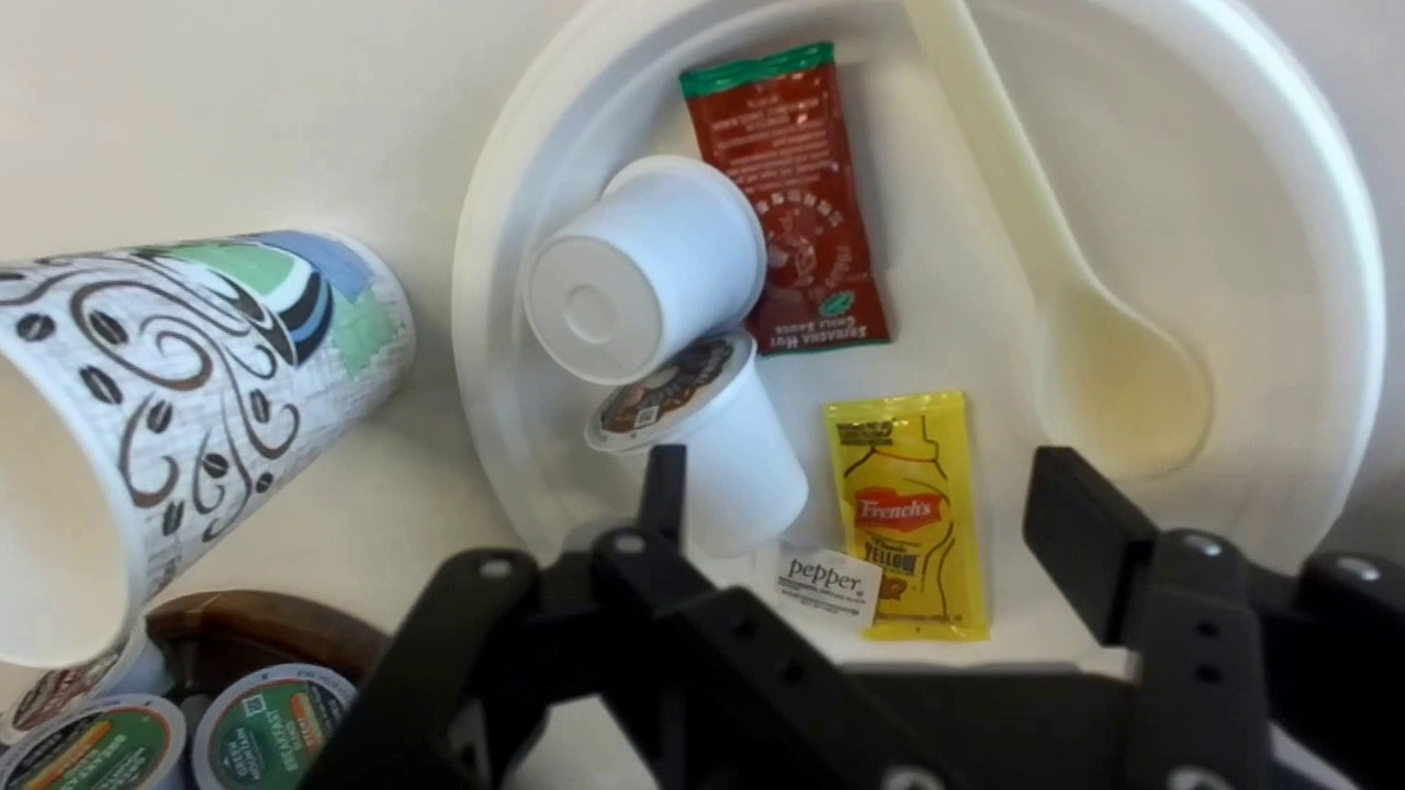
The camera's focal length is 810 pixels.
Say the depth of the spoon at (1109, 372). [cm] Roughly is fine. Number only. 20
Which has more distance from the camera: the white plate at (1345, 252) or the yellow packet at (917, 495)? yellow packet
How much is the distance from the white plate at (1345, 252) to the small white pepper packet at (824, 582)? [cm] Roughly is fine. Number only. 15
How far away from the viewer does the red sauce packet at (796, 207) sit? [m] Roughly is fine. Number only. 0.20
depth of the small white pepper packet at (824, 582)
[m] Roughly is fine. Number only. 0.25
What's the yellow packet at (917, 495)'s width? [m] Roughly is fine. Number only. 0.04
